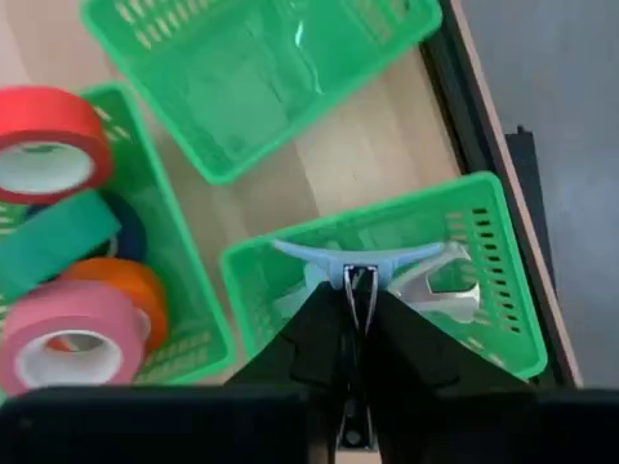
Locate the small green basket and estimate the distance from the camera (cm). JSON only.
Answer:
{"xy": [490, 239], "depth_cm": 24.6}

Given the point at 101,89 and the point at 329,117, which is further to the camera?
the point at 329,117

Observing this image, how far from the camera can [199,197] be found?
26.5cm

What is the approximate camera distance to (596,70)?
1.126 m

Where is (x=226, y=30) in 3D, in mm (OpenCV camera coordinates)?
(-53, -128, 264)

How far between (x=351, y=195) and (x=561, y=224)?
107.1cm

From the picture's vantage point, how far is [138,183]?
0.258m

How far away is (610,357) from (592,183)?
1.581ft

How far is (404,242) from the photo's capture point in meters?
0.270

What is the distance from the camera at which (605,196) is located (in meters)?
1.124

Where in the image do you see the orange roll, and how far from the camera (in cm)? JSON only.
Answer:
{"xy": [146, 286], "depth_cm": 22.4}

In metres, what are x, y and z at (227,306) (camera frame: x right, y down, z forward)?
(-0.051, 0.047, 0.264)

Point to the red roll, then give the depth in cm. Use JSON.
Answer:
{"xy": [34, 143], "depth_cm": 18.4}

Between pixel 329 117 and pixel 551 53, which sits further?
pixel 551 53

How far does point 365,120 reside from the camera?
27.3 cm

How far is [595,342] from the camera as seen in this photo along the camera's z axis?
3.692 ft

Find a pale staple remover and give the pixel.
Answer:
(414, 284)

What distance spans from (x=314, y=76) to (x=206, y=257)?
134mm

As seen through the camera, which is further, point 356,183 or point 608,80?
point 608,80

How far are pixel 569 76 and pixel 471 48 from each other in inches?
42.86

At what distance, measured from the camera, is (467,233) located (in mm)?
260

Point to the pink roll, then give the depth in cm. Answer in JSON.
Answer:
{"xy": [65, 348], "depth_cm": 20.9}
